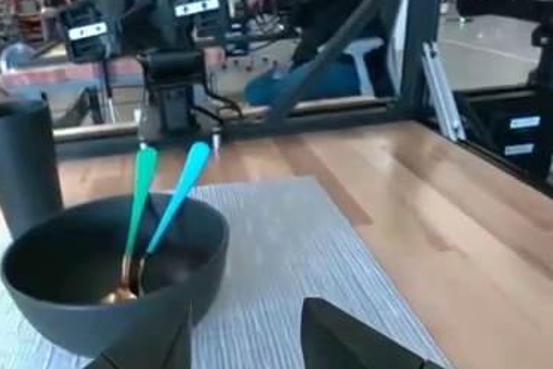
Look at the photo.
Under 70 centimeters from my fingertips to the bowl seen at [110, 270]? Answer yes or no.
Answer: Yes
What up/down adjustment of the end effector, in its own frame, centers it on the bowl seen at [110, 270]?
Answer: 10.3 centimeters down
